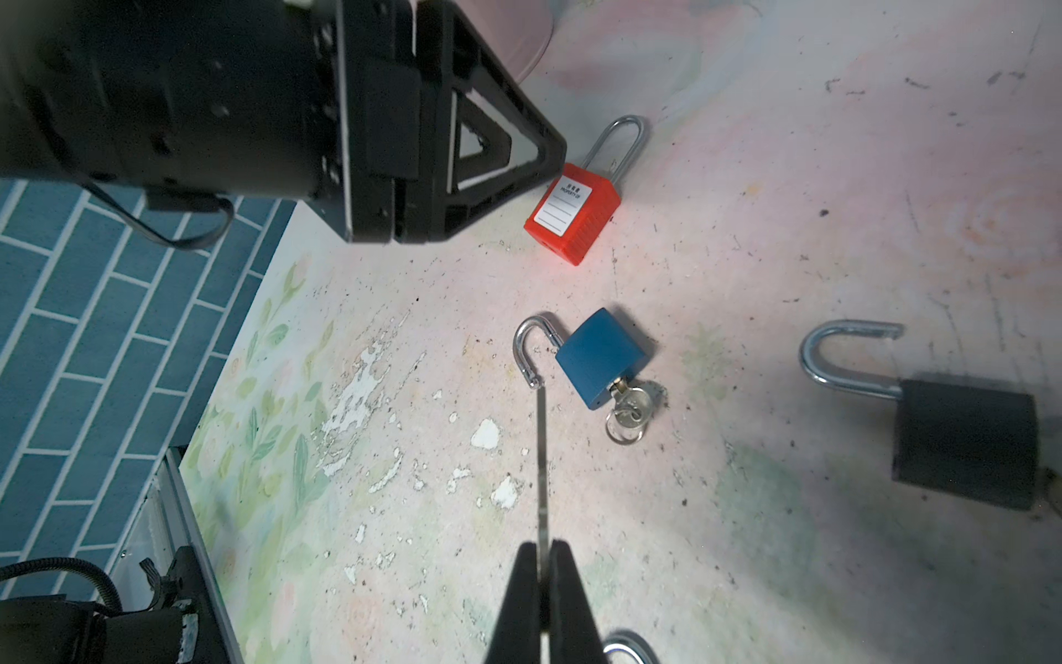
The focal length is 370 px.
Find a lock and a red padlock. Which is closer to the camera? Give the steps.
Lock: pixel (603, 358), depth ~ 18.5 cm
Red padlock: pixel (573, 213), depth ~ 21.3 cm
Depths: 18.5 < 21.3
Answer: lock
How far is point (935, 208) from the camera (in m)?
0.141
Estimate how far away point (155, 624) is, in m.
0.323
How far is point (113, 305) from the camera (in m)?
0.469
